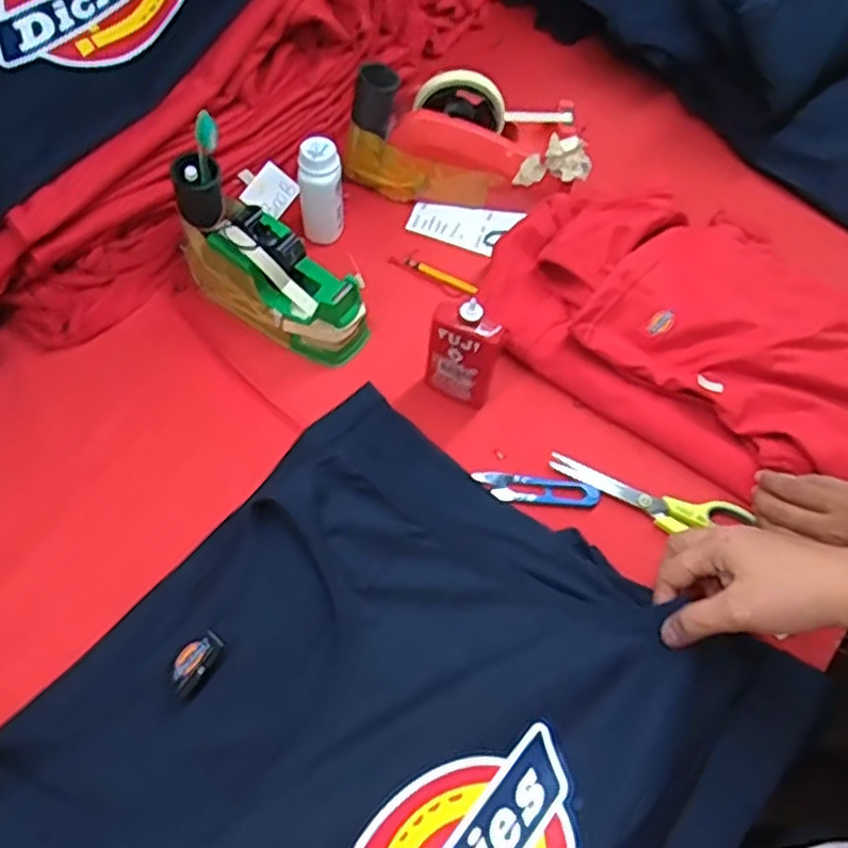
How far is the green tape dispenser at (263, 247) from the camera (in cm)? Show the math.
Opposite edges: (171, 163), (351, 359)
Physical span ~ 22.6 cm
Span in pixels = sqrt((351 - 171)**2 + (359 - 163)**2) = 266 px
Focal length ~ 770 px
Depth = focal length * physical span / span in pixels = 770 * 22.6 / 266 = 65.4 cm
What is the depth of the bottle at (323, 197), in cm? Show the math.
Opposite edges: (317, 135), (323, 245)
Physical span ~ 10.4 cm
Span in pixels = sqrt((323 - 317)**2 + (245 - 135)**2) = 110 px
Depth = focal length * physical span / span in pixels = 770 * 10.4 / 110 = 72.8 cm
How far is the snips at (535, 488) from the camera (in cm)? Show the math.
Opposite edges: (474, 481), (600, 495)
Physical span ~ 10.4 cm
Span in pixels = sqrt((600 - 474)**2 + (495 - 481)**2) = 127 px
Depth = focal length * physical span / span in pixels = 770 * 10.4 / 127 = 63.1 cm
